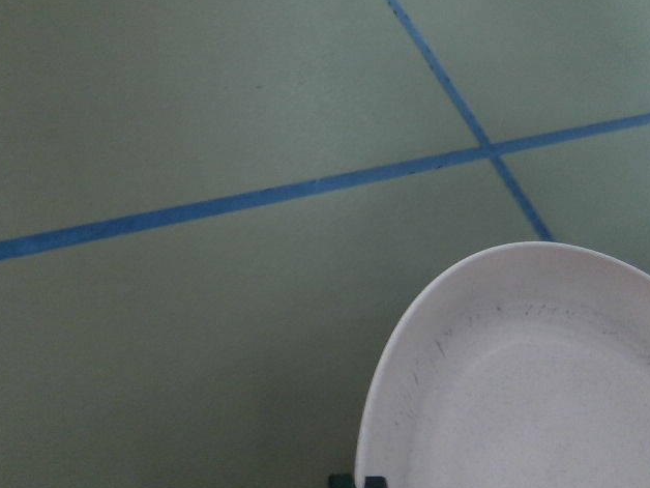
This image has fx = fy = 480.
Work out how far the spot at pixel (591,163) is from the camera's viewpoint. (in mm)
355 mm.
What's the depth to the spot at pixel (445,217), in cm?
It's about 29.5 cm away.
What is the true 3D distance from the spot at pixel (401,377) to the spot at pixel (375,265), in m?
Just about 0.079 m.
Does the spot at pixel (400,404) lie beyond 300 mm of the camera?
nope
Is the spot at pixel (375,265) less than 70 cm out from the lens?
yep
